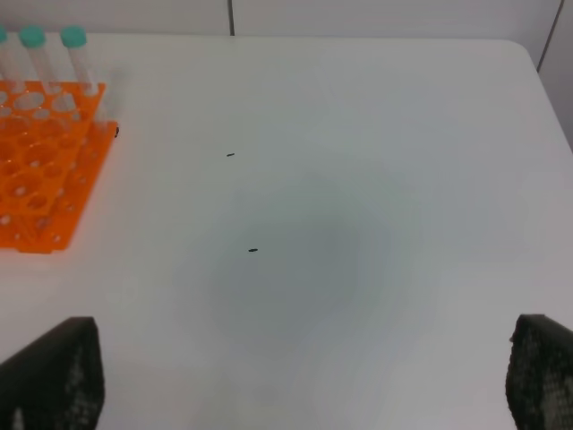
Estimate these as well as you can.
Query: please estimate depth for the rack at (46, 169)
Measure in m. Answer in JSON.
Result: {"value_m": 0.468}
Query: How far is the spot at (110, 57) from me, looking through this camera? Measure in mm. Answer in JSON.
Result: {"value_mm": 646}
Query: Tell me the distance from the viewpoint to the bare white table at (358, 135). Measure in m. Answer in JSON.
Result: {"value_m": 0.566}
